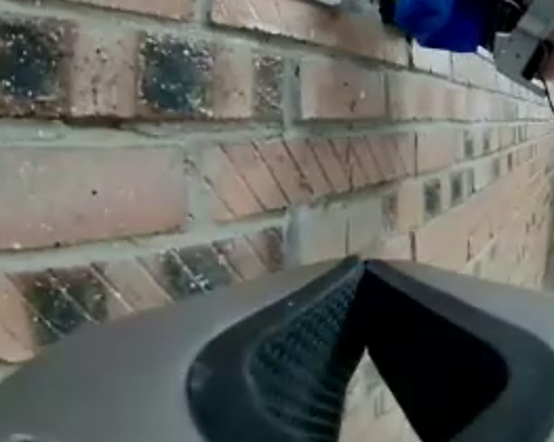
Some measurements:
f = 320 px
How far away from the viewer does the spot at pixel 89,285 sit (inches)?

6.9 in.

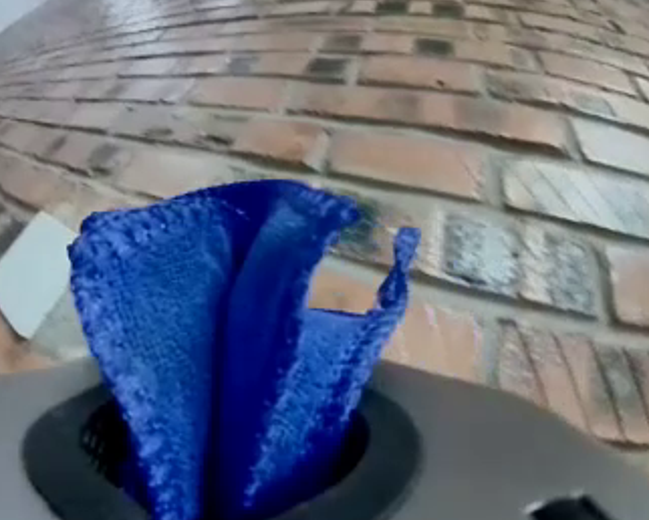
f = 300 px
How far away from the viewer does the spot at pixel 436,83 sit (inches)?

9.8 in.

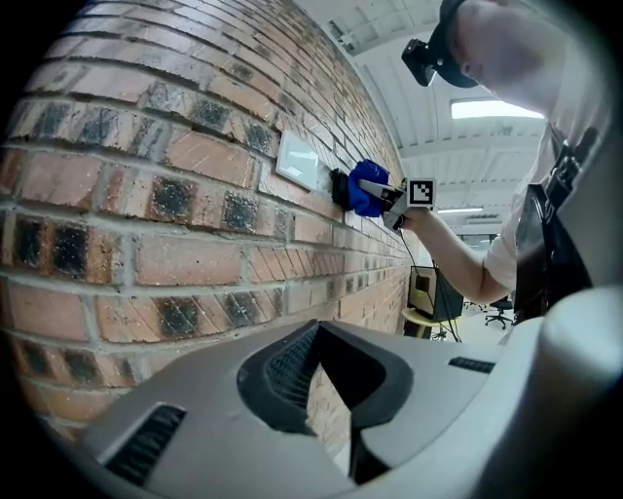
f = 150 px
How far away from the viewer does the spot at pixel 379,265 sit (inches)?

25.1 in.

